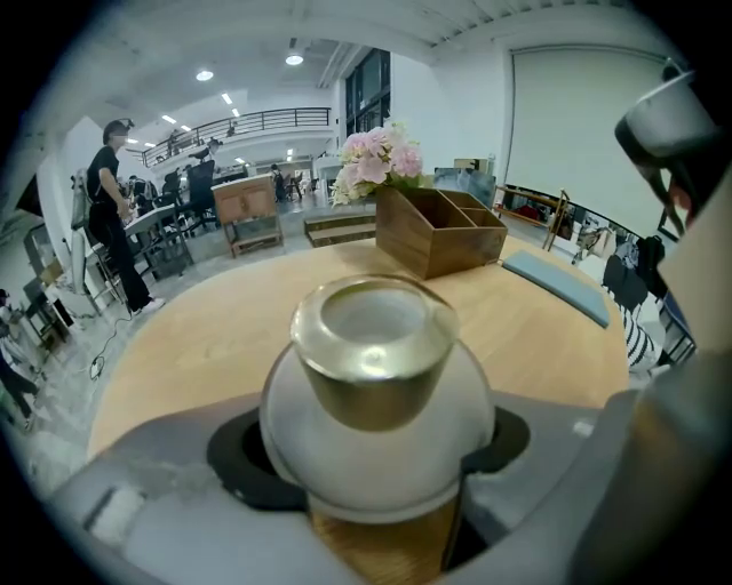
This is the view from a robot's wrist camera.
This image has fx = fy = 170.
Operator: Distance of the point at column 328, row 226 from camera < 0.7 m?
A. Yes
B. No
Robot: B.
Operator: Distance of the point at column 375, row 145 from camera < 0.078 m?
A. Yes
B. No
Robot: B.
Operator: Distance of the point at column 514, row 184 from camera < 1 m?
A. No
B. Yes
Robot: A.
